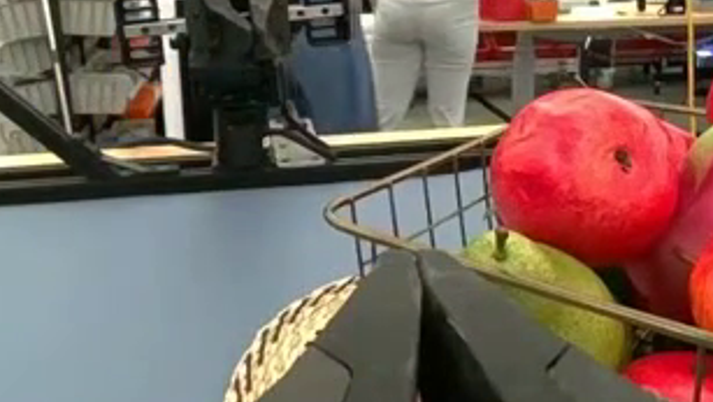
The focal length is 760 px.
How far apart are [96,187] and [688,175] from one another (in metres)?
0.548

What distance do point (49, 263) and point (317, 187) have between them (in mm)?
255

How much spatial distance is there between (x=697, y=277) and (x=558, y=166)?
0.067 m

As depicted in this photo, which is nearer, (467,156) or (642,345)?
(642,345)

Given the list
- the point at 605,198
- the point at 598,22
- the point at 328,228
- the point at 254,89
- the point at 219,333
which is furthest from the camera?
the point at 598,22

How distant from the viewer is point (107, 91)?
271.1 cm

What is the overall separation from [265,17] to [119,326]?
0.249 meters

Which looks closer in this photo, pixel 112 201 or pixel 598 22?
pixel 112 201

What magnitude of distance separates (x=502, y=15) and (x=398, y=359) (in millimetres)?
2598

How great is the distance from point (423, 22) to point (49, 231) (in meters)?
1.960

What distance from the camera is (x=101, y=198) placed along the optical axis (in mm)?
711

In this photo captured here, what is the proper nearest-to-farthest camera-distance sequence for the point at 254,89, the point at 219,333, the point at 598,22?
the point at 219,333 → the point at 254,89 → the point at 598,22

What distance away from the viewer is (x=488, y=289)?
0.091 meters

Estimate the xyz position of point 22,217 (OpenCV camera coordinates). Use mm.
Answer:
(-302, 14, 673)

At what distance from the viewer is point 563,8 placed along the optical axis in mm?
2590

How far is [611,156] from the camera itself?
1.028 feet

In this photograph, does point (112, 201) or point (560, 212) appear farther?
point (112, 201)

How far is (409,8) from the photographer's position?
2.432 meters

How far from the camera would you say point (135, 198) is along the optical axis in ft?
2.332

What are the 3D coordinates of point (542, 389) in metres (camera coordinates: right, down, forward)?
(0.016, 0.016, 0.066)

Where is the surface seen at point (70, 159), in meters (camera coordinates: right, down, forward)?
(-0.273, -0.040, 0.711)

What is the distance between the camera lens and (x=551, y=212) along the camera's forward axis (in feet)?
1.025

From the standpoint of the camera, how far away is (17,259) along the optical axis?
0.590m
